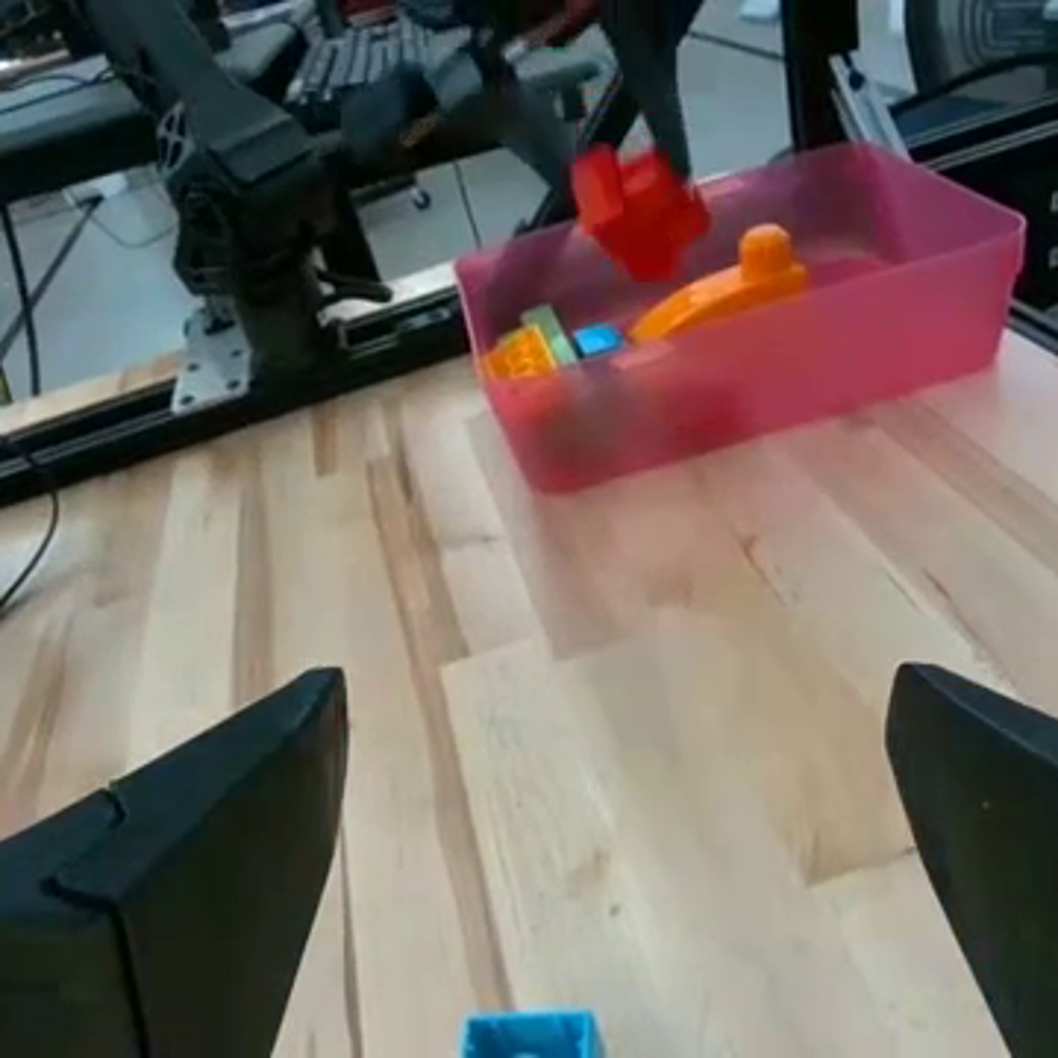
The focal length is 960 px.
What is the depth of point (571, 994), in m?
0.257
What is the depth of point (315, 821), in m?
0.095
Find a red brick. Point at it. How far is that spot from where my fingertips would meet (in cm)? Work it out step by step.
Where the fingertips would meet: pixel (625, 704), depth ≈ 11.0 cm
Red brick: pixel (636, 210), depth ≈ 37.6 cm
Forward = object depth − fingertip depth = 37.6 − 11.0 = 26.6 cm
Right of the fingertips ≈ 2.9 cm
Down from the fingertips ≈ -14.9 cm
Total distance = √(forward² + right² + down²) = √(26.6² + 2.9² + (-14.9)²) = 30.6 cm
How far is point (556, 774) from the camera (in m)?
0.319
